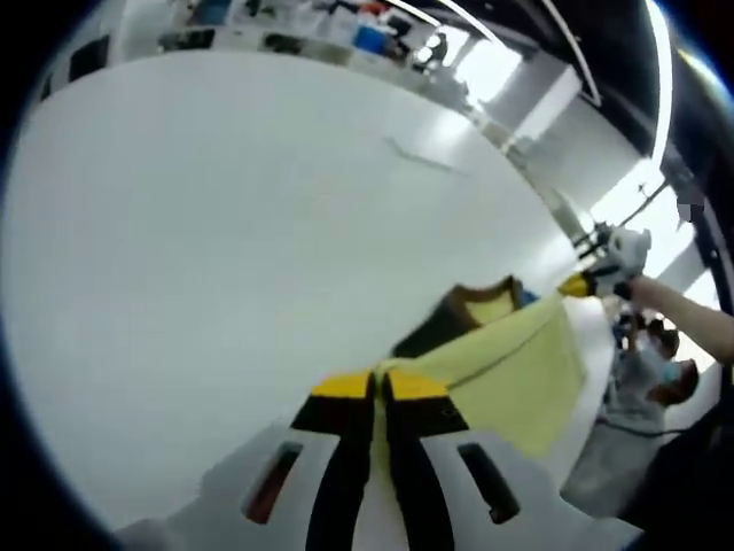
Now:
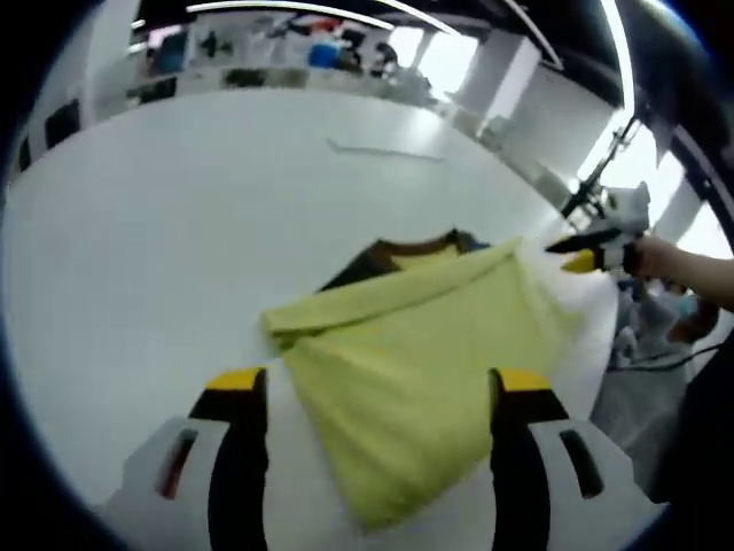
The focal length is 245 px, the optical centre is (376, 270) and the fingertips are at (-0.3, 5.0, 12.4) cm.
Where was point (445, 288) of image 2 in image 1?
[514, 348]
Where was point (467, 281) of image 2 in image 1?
[526, 341]
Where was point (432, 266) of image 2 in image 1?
[504, 323]
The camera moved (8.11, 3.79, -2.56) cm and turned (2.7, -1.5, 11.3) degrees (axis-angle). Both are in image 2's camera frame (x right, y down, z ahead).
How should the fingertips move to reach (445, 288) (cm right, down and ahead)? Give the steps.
Match in image 1: (514, 348)
Lens distortion: too large to triangulate
Depth: about 23.9 cm
Right of the camera: about 7.0 cm
Down from the camera: about 1.9 cm
Offset = (right, down, depth) - fingertips = (7.0, 1.9, 23.9) - (-0.3, 5.0, 12.4) = (7.3, -3.1, 11.5) cm
If I closed now, would that point be between the fingertips? no
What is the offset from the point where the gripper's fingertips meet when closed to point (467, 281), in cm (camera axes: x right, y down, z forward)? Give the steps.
Match in image 1: (526, 341)
Lens distortion: too large to triangulate
Depth: about 25.7 cm
Right of the camera: about 10.0 cm
Down from the camera: about 1.3 cm
Offset = (right, down, depth) - fingertips = (10.0, 1.3, 25.7) - (-0.3, 5.0, 12.4) = (10.3, -3.7, 13.3) cm
If I closed now, would that point be between the fingertips? no
